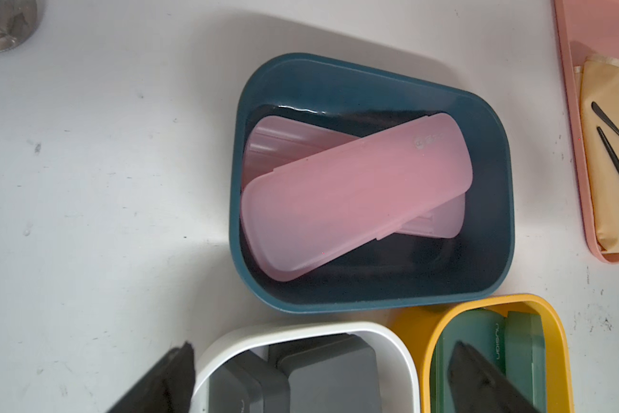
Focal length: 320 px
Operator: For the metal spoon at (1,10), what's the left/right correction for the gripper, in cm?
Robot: left 20.4 cm
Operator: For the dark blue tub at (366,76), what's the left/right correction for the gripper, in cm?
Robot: right 3.4 cm
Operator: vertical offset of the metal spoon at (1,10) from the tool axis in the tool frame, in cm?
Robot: up 8.4 cm
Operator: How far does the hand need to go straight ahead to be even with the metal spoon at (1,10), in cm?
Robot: approximately 16.4 cm
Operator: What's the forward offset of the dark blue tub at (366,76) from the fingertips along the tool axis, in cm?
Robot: approximately 19.8 cm
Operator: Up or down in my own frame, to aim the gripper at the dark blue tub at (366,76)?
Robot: up
